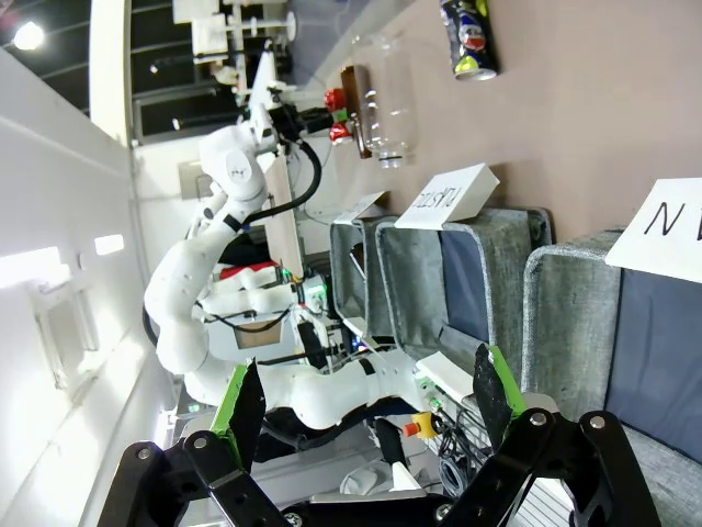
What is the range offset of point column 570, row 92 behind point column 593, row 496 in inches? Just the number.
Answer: 9.8
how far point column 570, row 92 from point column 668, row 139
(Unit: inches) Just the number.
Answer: 4.7
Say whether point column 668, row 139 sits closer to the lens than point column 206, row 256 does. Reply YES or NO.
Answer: YES
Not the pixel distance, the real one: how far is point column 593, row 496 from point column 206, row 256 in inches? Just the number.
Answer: 32.2
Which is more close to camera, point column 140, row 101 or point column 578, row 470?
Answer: point column 578, row 470
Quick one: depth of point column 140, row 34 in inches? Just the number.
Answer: 183.7
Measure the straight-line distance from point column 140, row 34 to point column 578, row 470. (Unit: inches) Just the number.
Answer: 261.3
